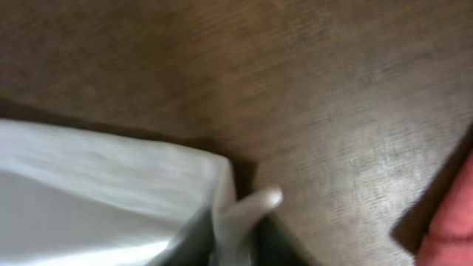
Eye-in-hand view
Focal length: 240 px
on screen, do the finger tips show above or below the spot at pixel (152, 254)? The finger tips appear above the spot at pixel (152, 254) in the shot.
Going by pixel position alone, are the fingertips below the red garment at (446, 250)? No.
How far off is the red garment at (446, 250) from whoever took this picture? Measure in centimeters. About 9 cm.
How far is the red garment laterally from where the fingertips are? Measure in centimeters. Should be 8 cm right.
